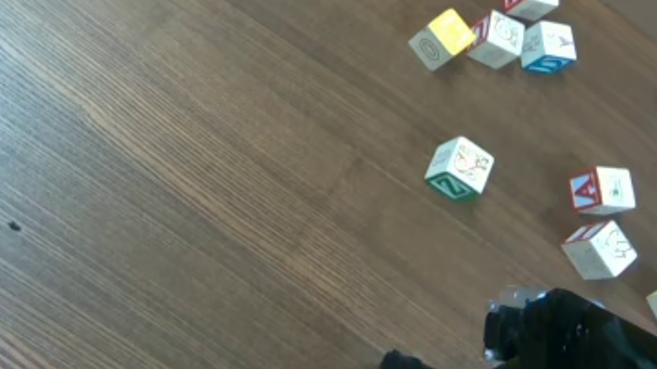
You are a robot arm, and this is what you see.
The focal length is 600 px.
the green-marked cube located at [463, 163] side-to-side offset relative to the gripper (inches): 5.7 right
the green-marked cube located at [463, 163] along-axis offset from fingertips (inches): 10.9
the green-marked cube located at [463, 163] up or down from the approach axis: down
